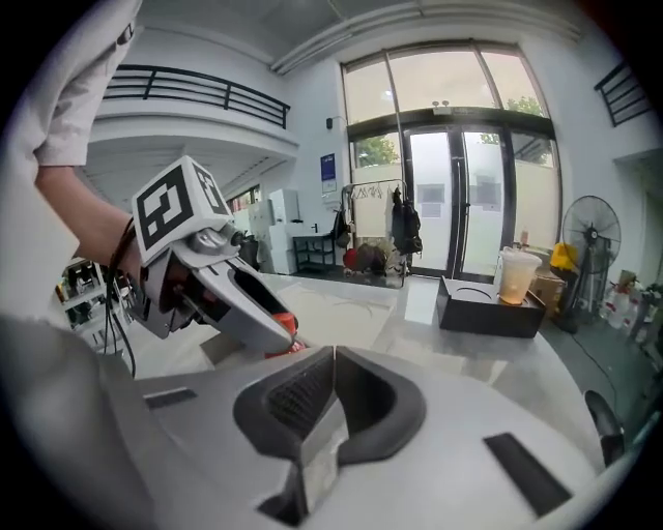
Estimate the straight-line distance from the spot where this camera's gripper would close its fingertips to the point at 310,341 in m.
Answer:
0.116

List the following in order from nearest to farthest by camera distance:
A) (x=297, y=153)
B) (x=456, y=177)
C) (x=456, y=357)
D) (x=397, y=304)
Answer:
(x=456, y=357) → (x=397, y=304) → (x=456, y=177) → (x=297, y=153)

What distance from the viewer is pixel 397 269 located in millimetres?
2216

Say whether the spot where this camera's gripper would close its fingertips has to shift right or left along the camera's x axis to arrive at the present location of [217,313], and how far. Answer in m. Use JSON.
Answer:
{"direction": "left", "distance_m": 0.088}

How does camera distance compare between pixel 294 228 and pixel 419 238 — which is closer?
pixel 419 238

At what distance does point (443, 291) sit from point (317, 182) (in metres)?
2.925

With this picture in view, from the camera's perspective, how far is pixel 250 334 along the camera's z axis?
0.116 meters

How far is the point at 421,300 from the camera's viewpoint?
0.411 m

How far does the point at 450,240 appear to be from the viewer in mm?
2100

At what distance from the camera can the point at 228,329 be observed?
11.0 centimetres

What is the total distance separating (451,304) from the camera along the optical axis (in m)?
0.264

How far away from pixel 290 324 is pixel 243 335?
0.151 feet

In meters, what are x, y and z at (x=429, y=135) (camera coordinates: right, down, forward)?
(1.442, -2.051, 1.737)

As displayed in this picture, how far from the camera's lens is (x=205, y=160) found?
225.9 centimetres

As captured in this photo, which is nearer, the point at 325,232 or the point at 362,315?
the point at 362,315

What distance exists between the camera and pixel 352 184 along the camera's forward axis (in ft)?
7.675

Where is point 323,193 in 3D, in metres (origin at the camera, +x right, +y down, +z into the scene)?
(-0.209, -1.377, 2.669)

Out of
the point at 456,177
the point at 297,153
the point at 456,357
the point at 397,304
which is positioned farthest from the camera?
the point at 297,153

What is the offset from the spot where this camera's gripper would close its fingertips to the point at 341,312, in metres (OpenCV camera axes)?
(0.018, 0.025, 0.166)

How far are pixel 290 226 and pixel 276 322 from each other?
3027 mm

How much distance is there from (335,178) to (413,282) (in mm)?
2179

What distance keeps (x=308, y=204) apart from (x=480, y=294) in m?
3.091

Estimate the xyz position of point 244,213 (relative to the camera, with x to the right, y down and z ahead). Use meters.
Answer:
(-2.827, -1.724, 4.351)

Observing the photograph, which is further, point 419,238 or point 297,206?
point 297,206

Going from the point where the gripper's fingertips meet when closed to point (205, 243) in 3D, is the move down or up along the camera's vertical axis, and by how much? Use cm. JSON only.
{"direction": "up", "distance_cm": 7.3}

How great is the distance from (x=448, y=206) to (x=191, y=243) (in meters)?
2.768

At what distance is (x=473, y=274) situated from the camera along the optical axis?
2004mm
